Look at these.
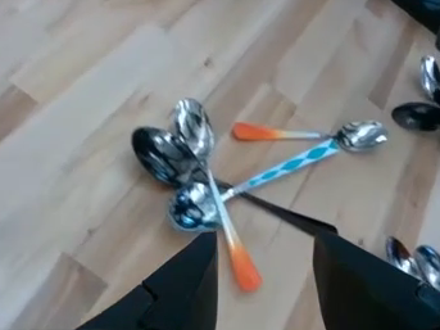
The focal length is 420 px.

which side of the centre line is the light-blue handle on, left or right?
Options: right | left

right

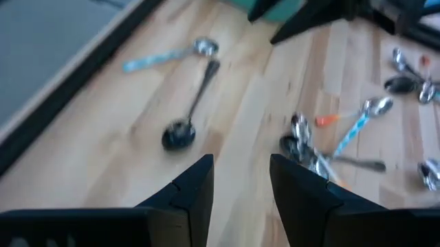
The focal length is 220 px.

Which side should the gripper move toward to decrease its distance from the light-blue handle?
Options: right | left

right

